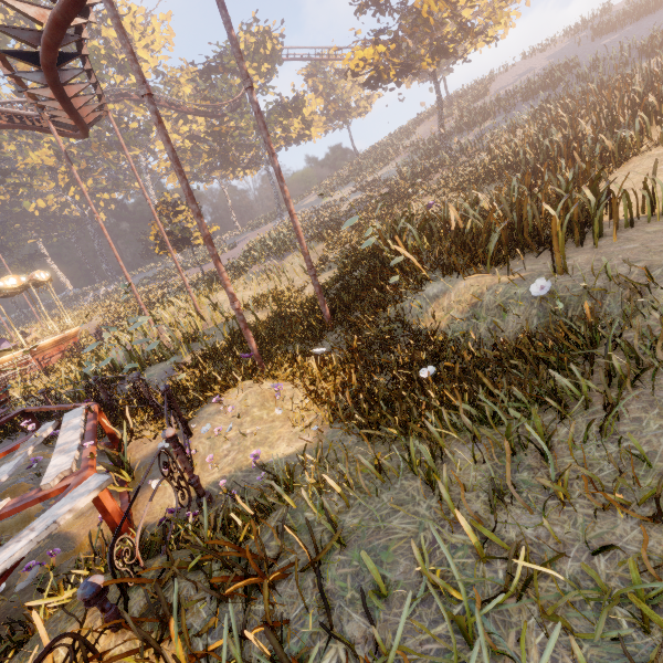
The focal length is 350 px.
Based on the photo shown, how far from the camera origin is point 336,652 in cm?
169

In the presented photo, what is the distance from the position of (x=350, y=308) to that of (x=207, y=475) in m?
4.92

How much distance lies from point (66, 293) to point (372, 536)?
89.6 metres

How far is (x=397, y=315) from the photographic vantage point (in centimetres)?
634

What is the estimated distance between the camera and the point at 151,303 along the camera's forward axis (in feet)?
90.8

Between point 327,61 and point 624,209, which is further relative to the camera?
point 327,61

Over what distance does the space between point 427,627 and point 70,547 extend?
213 inches

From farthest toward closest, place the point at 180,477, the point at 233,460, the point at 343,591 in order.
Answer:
the point at 233,460 → the point at 180,477 → the point at 343,591

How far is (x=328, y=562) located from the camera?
7.18ft

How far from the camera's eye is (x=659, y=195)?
783cm

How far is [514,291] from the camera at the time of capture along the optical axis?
5.51 meters

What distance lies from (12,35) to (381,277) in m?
10.8

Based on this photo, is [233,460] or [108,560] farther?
[233,460]

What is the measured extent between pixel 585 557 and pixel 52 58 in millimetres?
13868

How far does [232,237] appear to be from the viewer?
59321mm

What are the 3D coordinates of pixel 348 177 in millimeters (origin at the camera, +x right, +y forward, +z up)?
(2265, 48054, 20726)

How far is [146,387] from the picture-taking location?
23.7ft

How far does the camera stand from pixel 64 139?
43446mm

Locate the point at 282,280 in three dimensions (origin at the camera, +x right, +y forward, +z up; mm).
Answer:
(-2958, 21200, 3073)

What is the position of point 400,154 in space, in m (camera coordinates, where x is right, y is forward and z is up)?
(8.14, 42.43, 20.99)

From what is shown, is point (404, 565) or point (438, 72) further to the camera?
point (438, 72)

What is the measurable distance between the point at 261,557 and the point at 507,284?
5.21 meters

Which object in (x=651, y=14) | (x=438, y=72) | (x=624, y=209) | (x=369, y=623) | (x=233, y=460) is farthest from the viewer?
(x=438, y=72)
